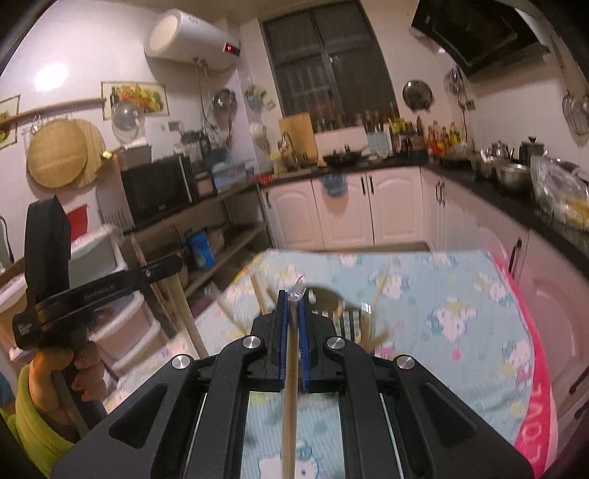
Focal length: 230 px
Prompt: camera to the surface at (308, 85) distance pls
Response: Around 1.95 m.

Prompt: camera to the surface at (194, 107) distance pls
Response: Around 1.52 m.

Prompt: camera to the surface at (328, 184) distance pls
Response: Around 1.58 m.

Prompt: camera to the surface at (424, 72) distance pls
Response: Around 1.36 m.

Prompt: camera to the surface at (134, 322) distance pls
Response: Around 0.76 m.

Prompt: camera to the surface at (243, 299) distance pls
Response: Around 0.59 m.

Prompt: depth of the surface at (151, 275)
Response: The camera is 0.17 m from the surface at (151, 275).

